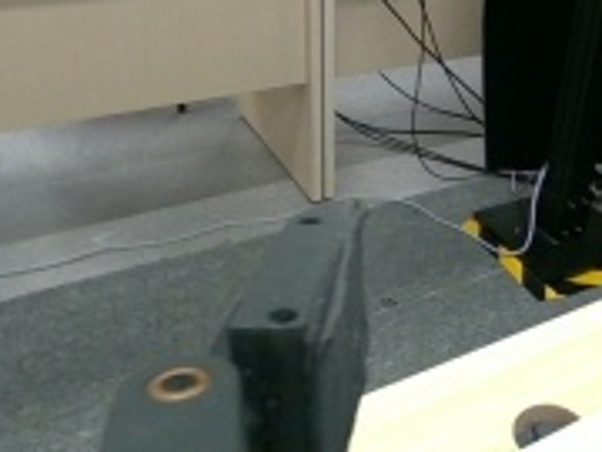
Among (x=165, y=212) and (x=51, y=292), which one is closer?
(x=51, y=292)

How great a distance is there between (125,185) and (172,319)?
1.843 feet

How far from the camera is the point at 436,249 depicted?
65.71 inches

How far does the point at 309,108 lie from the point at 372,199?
0.968 feet

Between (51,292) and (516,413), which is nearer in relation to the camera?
(516,413)

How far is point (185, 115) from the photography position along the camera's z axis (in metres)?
2.27

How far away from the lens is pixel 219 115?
226.5cm

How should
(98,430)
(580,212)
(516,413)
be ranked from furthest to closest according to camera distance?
(580,212) > (98,430) > (516,413)

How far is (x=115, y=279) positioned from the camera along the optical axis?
1.62 meters

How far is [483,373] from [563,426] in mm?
66

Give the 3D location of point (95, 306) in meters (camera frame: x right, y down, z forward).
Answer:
(-0.397, 0.159, 1.552)

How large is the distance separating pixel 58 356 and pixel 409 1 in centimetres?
102.4

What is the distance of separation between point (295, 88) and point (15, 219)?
0.72 metres

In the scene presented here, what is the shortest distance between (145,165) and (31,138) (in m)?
0.36

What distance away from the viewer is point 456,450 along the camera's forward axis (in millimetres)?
434

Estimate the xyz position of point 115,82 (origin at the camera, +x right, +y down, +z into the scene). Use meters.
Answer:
(-0.353, -0.283, 1.505)

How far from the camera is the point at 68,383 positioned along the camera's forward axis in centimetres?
138.2

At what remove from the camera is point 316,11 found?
156.4 cm

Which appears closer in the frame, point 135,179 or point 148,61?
point 148,61

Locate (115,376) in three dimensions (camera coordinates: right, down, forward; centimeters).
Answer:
(-32.1, 26.9, 138.9)

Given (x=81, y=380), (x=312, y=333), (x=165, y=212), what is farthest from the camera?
(x=165, y=212)

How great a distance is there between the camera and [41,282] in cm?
163.6

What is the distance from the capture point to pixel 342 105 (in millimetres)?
2275
